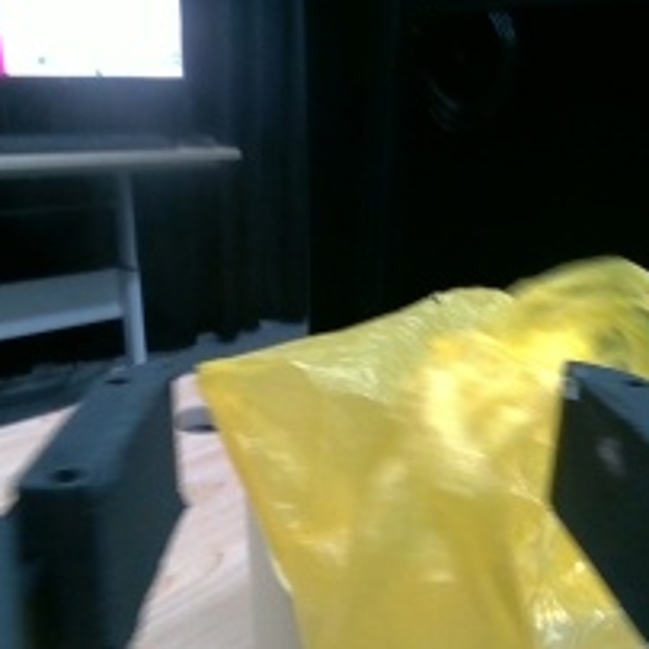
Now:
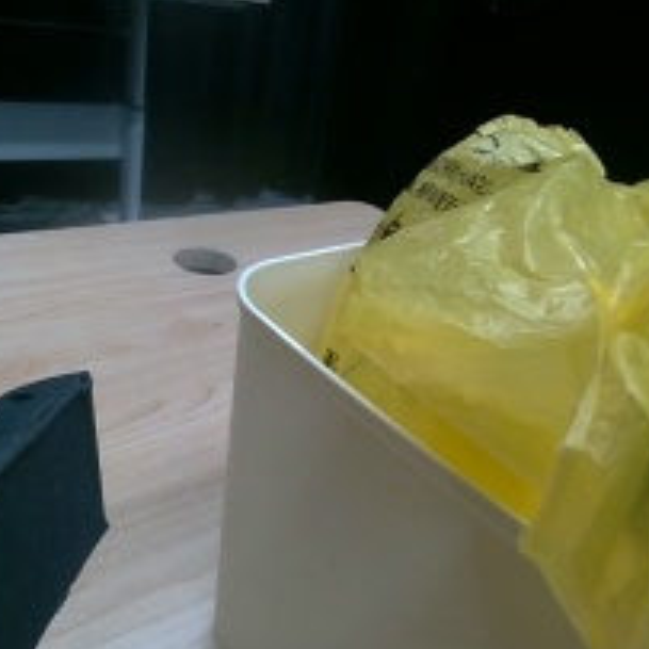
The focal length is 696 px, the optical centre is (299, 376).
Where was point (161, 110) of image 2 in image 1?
[155, 265]
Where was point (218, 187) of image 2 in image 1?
[219, 326]
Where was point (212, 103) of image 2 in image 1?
[202, 251]
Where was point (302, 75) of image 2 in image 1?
[282, 211]
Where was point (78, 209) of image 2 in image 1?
[88, 370]
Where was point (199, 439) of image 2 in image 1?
[212, 612]
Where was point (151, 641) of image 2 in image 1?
out of view
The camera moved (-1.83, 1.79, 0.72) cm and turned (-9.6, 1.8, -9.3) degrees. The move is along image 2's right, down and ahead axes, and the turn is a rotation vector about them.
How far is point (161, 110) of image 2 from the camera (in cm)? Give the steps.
Match in image 1: (155, 265)
Lens distortion: small
Without the rotation = (155, 265) rotated by (9.6, -1.8, 9.3) degrees = (156, 115)
Shift in x = 156 - 161 = -5 px, too small to triangulate
Depth by eye ≈ 220.7 cm
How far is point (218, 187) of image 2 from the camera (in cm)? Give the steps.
Match in image 1: (219, 326)
Lens distortion: small
Without the rotation = (219, 326) rotated by (9.6, -1.8, 9.3) degrees = (213, 192)
Shift in x = 213 - 218 = -5 px, too small to triangulate
Depth by eye ≈ 248.6 cm
